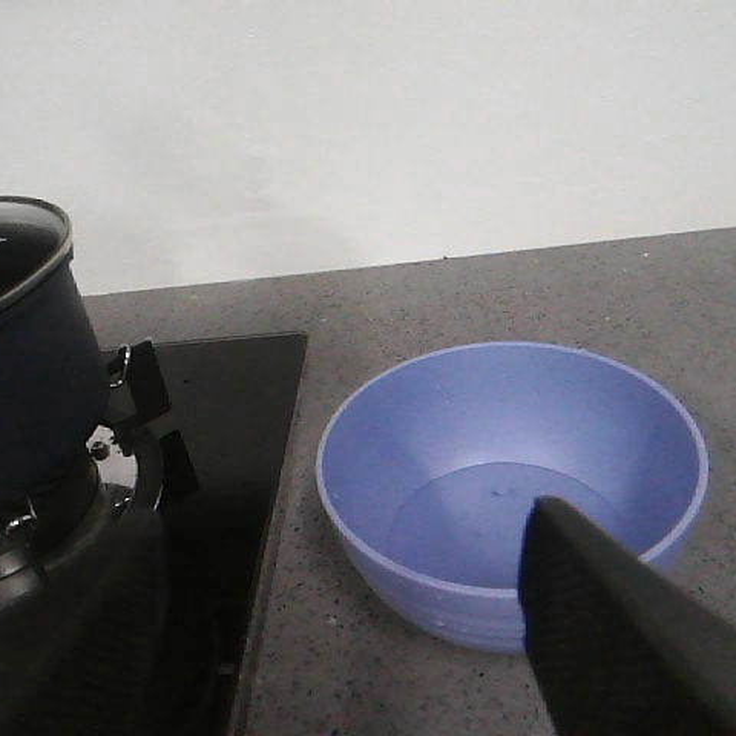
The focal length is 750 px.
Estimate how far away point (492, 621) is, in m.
0.256
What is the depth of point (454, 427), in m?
0.377
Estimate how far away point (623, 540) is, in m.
0.320
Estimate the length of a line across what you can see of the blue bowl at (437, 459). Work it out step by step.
Actual size ≈ 14.5 cm
Opposite edges: (356, 565), (667, 391)
Size in the image = √((667 - 356)² + (565 - 391)²) = 356 px
